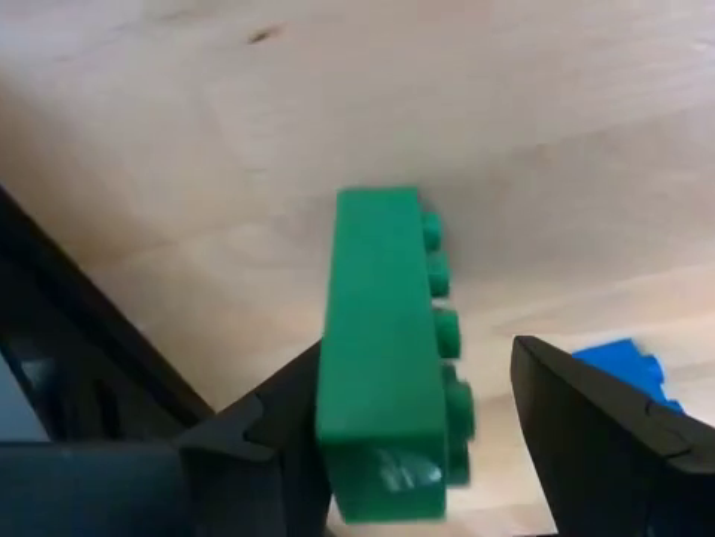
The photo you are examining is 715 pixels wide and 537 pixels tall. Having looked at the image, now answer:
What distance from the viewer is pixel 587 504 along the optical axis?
72 millimetres

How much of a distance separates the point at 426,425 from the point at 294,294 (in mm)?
87

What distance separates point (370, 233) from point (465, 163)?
33mm

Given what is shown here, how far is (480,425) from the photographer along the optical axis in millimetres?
193

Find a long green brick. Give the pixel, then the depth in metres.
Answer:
[385, 372], 0.073 metres

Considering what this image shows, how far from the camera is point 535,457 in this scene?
3.56 inches

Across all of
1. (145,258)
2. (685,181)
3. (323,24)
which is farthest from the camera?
(145,258)

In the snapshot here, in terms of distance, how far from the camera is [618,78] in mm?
100

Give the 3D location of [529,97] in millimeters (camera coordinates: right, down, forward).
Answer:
(38, -37, 104)

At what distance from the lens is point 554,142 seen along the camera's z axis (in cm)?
11.1

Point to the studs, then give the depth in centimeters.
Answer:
[447, 336], 8.3 centimeters

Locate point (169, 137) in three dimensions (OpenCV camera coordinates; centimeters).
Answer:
(-4.4, -3.0, 11.4)

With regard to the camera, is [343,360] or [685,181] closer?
[343,360]

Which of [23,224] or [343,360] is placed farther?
[23,224]

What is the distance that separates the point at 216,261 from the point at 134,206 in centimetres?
2.6

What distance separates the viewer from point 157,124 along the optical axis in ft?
0.366

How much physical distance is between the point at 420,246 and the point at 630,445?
0.163 ft

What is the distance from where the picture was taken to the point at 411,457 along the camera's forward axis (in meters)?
0.068

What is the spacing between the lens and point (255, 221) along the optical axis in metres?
0.129
